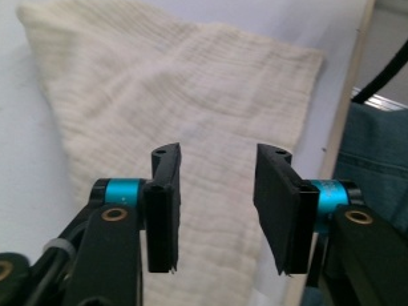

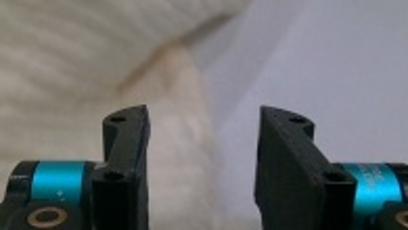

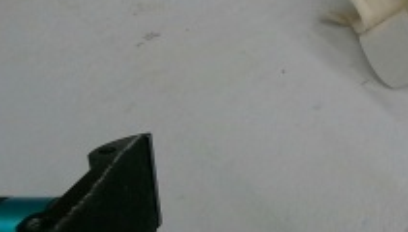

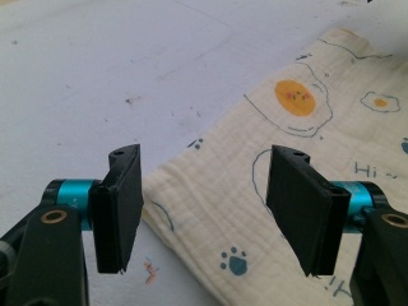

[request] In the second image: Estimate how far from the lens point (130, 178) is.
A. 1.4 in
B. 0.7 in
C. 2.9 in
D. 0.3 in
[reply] C. 2.9 in
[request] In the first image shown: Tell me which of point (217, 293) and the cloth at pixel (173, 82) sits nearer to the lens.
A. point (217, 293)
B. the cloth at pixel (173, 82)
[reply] A. point (217, 293)
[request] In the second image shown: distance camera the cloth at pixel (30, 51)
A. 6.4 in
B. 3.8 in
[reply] A. 6.4 in
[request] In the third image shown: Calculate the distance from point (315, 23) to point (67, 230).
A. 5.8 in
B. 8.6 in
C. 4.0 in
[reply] B. 8.6 in
